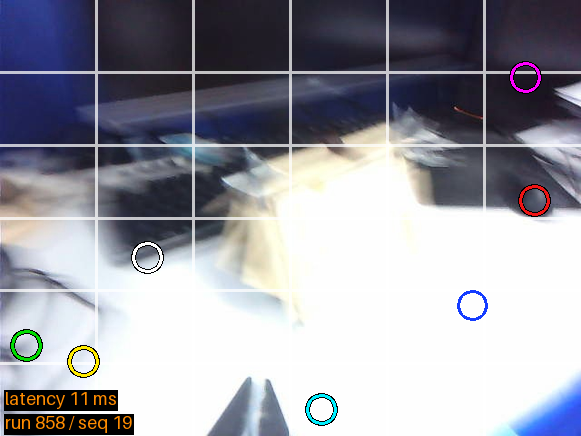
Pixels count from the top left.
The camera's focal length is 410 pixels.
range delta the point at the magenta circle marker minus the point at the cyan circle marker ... 16.2 inches
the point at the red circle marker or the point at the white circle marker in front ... The point at the white circle marker
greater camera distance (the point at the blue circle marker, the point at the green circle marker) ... The point at the blue circle marker
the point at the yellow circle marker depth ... 13.7 inches
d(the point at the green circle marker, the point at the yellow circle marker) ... 2.2 inches
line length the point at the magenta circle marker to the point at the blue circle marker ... 20.1 inches
